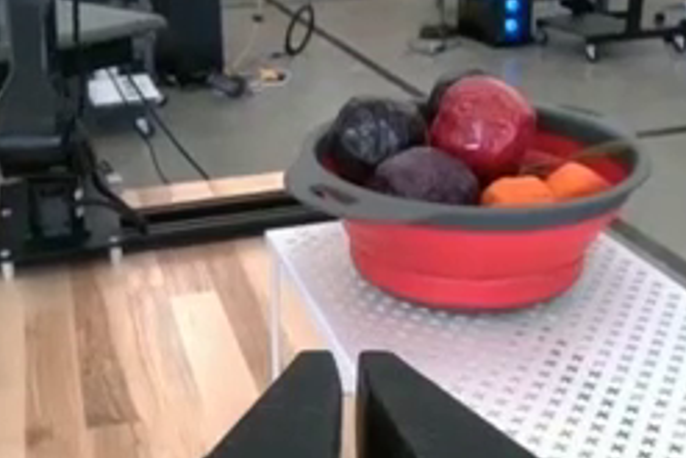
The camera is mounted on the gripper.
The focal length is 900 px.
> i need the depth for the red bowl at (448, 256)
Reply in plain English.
The red bowl at (448, 256) sits 18.9 in from the camera.
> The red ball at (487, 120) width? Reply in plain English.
The red ball at (487, 120) is roughly 2.3 in across.
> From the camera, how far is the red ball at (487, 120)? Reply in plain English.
The camera is separated from the red ball at (487, 120) by 20.2 in.
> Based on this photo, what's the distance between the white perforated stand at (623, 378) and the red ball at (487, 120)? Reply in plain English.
The red ball at (487, 120) lies at a distance from the white perforated stand at (623, 378) of about 6.3 in.
